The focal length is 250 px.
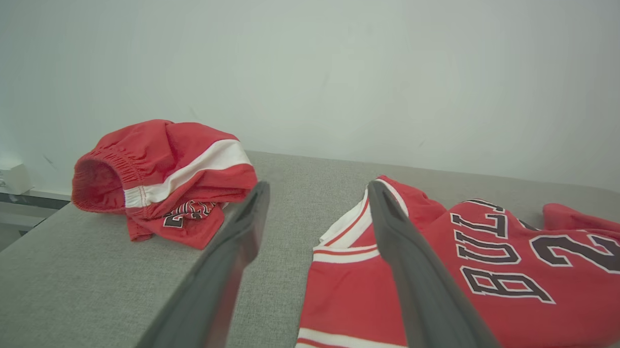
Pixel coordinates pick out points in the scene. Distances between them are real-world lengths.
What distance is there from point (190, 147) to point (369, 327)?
24.3 centimetres

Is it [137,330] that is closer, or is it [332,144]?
[137,330]

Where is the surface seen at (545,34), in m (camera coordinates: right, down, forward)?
(0.528, -0.314, 0.520)

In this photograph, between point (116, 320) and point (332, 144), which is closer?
point (116, 320)

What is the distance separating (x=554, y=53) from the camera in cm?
53.3

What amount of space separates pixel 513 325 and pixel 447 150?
533 mm

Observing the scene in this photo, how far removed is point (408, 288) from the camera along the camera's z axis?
2.73 inches

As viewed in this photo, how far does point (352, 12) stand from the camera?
0.524 metres

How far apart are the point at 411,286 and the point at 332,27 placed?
584mm

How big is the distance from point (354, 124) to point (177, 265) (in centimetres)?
50.1

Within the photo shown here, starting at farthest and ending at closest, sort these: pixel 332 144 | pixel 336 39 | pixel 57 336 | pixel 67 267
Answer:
1. pixel 332 144
2. pixel 336 39
3. pixel 67 267
4. pixel 57 336

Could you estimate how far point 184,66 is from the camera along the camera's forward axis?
58.0 cm

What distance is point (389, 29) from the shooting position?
0.533 metres

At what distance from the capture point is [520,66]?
549 mm

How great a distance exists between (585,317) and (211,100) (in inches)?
27.47

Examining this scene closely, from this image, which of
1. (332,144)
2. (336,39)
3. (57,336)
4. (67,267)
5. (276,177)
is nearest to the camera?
(57,336)

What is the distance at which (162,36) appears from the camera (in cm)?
55.5

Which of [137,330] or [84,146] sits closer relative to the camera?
[137,330]

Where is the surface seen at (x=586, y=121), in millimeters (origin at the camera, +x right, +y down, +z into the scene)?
(715, -138, 587)

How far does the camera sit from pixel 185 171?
255 mm

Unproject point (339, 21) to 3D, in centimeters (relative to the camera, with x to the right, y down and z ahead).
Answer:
(6.4, -32.7, 53.2)

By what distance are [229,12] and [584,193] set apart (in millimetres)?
834

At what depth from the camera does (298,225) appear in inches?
11.27
